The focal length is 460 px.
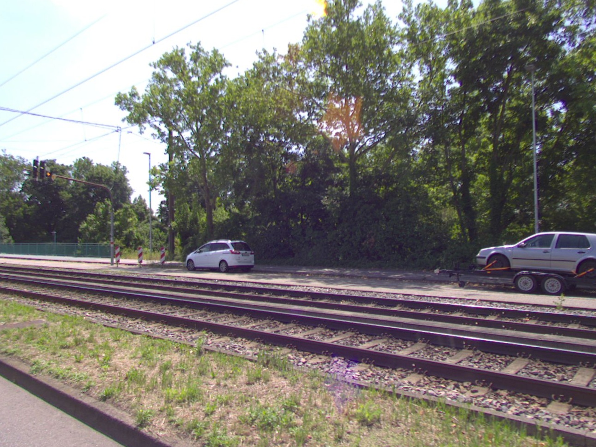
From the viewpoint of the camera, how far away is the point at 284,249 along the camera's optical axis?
28812mm

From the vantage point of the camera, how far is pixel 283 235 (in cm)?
2857

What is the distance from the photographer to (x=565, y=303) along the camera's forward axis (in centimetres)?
1080

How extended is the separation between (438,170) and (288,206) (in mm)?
9033

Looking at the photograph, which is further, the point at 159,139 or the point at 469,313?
the point at 159,139

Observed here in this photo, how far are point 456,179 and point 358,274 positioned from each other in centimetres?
871

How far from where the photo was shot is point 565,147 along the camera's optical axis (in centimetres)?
2390

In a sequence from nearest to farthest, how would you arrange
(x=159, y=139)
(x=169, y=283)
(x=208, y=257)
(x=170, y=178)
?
(x=169, y=283)
(x=208, y=257)
(x=170, y=178)
(x=159, y=139)

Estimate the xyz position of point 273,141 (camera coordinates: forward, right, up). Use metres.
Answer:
(30.10, -1.63, 5.24)

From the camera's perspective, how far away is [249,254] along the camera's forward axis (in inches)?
946

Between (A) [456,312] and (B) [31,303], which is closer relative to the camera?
(A) [456,312]

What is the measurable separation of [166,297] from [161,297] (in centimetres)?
113

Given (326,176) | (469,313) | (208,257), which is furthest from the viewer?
(326,176)

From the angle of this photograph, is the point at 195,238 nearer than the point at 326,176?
No

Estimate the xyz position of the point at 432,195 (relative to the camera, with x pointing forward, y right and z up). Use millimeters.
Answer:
(28673, 8355, 1645)

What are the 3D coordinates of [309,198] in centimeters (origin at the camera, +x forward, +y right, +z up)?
(2741, 69, 146)

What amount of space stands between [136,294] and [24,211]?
80.1 meters

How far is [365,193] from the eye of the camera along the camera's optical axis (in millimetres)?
25097

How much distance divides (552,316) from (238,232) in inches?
1013

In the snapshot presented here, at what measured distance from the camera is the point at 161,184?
3229cm

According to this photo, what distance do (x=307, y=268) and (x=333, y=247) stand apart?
205cm

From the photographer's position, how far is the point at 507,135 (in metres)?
27.7

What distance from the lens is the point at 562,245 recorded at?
1391 centimetres
